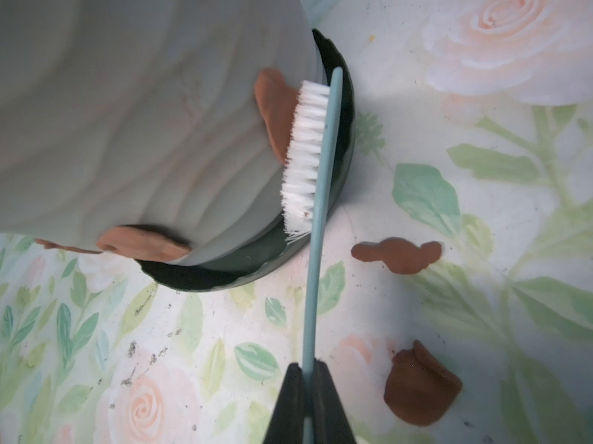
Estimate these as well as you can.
The camera sees the point at (x=341, y=201) at a depth of 17.4 cm.
In camera coordinates, the point at (x=349, y=273) has a depth of 15.7 cm.
The distance from the camera to the point at (x=589, y=111) is 13.2 cm.
Comparing how far the point at (x=465, y=426) and the point at (x=155, y=409) are from the camera, the farther is the point at (x=155, y=409).
The point at (x=153, y=238) and the point at (x=465, y=426) sit about 16.5 cm from each other.
The point at (x=586, y=198) lies at a distance from the point at (x=341, y=201) of about 12.3 cm.
Looking through the camera, the point at (x=586, y=198) is about 12.2 cm away.
